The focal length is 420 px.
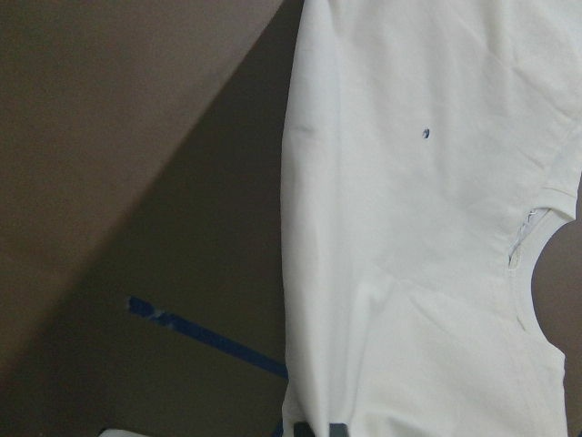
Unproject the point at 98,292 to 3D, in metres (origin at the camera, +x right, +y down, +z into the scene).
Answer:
(-0.127, 0.047, 0.278)

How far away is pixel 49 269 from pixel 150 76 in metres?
0.14

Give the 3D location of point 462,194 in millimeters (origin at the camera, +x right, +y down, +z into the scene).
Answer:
(153, -24, 378)

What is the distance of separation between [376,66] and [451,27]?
81mm

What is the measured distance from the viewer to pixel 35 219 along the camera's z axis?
261 mm

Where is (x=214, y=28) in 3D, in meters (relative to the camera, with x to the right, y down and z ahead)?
(-0.052, -0.130, 0.286)

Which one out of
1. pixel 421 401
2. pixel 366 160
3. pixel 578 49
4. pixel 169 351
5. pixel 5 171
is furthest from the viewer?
pixel 578 49

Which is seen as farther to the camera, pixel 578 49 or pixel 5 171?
pixel 578 49

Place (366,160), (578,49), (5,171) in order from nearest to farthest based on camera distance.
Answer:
1. (5,171)
2. (366,160)
3. (578,49)

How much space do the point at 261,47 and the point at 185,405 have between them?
263mm

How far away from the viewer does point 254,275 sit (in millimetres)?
317

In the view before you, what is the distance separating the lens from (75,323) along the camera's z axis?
0.904 ft

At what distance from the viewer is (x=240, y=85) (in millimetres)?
298

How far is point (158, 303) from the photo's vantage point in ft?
0.96

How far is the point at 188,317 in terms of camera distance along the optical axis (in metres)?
0.30

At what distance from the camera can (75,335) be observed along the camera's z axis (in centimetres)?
27.7

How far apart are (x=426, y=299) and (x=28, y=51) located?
0.35 metres

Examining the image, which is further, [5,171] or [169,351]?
[169,351]

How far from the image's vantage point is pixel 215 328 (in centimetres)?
31.1

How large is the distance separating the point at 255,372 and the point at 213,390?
0.03 m

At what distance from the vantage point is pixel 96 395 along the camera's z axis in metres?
0.29

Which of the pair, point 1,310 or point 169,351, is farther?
point 169,351

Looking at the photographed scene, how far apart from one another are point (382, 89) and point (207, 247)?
18.0 cm
